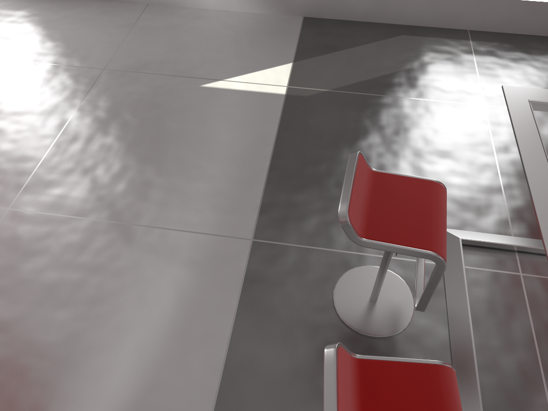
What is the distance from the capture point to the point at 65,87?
368 centimetres

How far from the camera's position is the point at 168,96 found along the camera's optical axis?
361 cm

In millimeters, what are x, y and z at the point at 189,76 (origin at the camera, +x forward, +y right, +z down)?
(3783, -676, -1030)

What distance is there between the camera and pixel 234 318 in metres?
2.41

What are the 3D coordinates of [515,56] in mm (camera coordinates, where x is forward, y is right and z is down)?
(3980, 2027, -1246)

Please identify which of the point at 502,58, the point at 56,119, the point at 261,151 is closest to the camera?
the point at 261,151

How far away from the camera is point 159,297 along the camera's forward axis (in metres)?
2.49

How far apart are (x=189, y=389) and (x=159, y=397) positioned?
139 mm

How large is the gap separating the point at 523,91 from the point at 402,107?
5.11ft

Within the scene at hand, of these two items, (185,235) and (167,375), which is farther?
(185,235)

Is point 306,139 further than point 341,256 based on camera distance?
Yes

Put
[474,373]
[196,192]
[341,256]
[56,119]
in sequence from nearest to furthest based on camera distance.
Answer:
[474,373]
[341,256]
[196,192]
[56,119]

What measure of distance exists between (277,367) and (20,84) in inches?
119

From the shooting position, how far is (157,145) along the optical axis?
10.7ft

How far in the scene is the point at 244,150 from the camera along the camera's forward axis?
127 inches

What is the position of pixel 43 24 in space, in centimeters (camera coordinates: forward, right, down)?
(430, -209, -164)

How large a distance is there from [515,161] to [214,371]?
2.36m

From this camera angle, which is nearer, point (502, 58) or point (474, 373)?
point (474, 373)

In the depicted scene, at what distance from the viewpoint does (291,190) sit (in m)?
2.98

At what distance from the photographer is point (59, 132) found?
334 centimetres

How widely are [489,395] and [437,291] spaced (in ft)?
1.82

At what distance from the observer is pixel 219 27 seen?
169 inches

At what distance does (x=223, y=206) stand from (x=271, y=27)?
2140 millimetres
